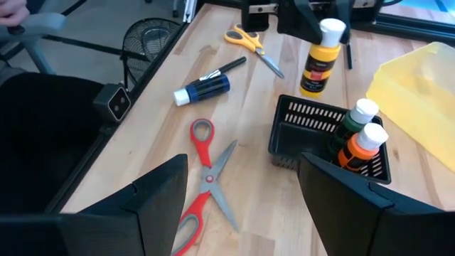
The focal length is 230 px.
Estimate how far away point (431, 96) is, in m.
0.448
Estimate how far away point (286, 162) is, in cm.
31.6
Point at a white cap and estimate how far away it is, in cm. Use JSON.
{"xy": [332, 30], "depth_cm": 24.7}
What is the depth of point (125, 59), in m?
1.273
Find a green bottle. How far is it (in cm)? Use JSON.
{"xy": [353, 119], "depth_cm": 29.9}
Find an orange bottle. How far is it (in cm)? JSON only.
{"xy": [361, 145], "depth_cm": 27.6}
